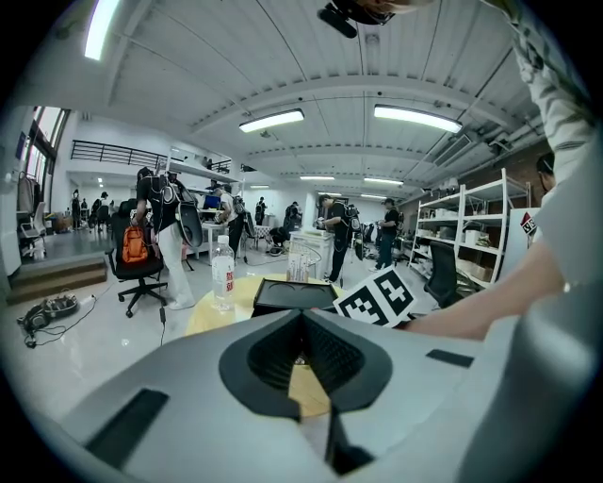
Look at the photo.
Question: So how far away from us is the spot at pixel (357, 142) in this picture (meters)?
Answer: 2.715 meters

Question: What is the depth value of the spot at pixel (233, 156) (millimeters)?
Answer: 3458 millimeters

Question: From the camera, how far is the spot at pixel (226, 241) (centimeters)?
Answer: 37.3 centimeters

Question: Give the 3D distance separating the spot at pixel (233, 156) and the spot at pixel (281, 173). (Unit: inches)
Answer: 69.8 inches

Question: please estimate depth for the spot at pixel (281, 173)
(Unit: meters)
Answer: 4.755 meters

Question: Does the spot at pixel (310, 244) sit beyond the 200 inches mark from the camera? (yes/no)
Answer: no

